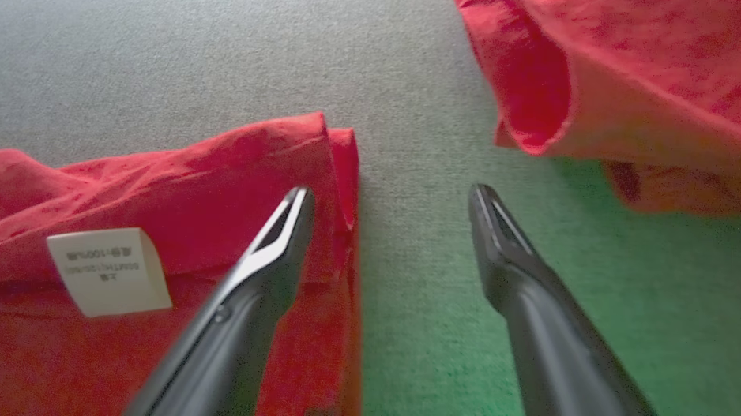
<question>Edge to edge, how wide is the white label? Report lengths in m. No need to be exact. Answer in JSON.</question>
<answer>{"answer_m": 0.03}</answer>
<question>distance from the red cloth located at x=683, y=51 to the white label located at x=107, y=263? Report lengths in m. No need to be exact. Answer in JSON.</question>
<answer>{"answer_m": 0.17}</answer>
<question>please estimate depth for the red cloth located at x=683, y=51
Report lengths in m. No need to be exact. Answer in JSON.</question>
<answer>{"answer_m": 0.10}</answer>
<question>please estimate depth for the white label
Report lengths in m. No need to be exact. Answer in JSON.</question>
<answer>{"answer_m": 0.11}</answer>
